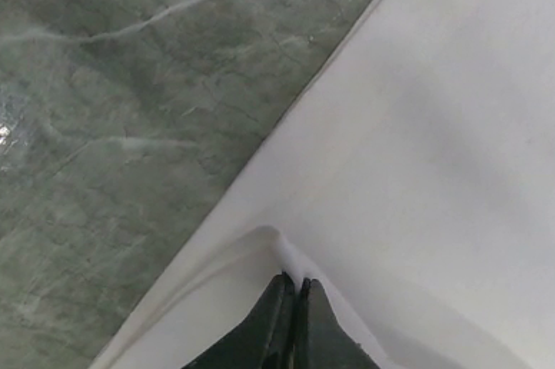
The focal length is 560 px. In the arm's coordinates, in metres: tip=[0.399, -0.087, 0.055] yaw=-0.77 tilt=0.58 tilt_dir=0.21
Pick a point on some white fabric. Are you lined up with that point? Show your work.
White fabric: at (527, 162)
Going straight down, the gripper lands at: (262, 229)
Offset right in the image ~ 0.100 m
Offset up in the image ~ 0.015 m
Image right, in the arm's axes = (cos(yaw), sin(yaw)) = (cos(-0.77), sin(-0.77)) = (0.718, -0.696)
Image up, in the arm's axes = (-sin(yaw), cos(yaw)) = (0.696, 0.718)
Move = offset right * image right + offset up * image up = 0.100 * (0.718, -0.696) + 0.015 * (0.696, 0.718) = (0.082, -0.059) m
Target = tip + move = (0.399, -0.087) + (0.082, -0.059) = (0.481, -0.146) m
Distance to move = sqrt(0.082**2 + (-0.059)**2) = 0.101 m
Lined up (within 0.02 m)? 0.101 >= 0.02, so no
